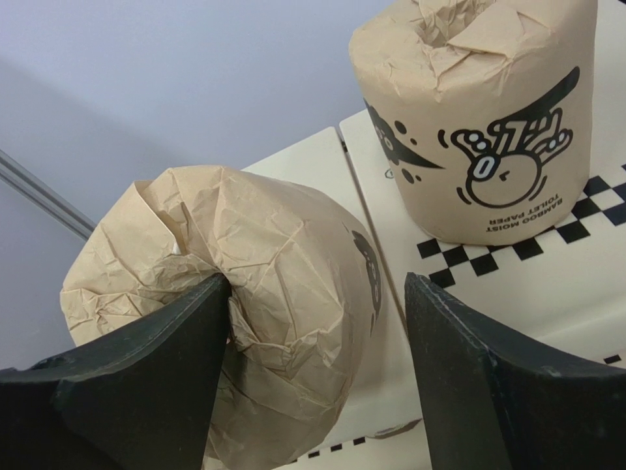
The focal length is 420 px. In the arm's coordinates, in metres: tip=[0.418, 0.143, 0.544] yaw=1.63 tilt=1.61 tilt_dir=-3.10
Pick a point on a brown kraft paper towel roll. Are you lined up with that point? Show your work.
Brown kraft paper towel roll: at (297, 324)
Going straight down, the gripper lands at: (315, 281)
Gap right in the picture ≈ -0.003 m
Gap up in the picture ≈ -0.020 m
Picture right, in the arm's axes = (cos(yaw), sin(yaw)) = (cos(1.63), sin(1.63)) = (-0.059, 0.998)
Picture up, in the arm's axes = (-sin(yaw), cos(yaw)) = (-0.998, -0.059)
Move = gap right · picture right + gap up · picture up = -0.003 · (-0.059, 0.998) + (-0.020) · (-0.998, -0.059) = (0.020, -0.002) m
Target = tip + move = (0.418, 0.143) + (0.020, -0.002) = (0.438, 0.141) m
Distance to move = √(0.020² + (-0.002)²) = 0.02010 m
Lined up (within 0.02 m)? 0.02010 ≥ 0.02, so no
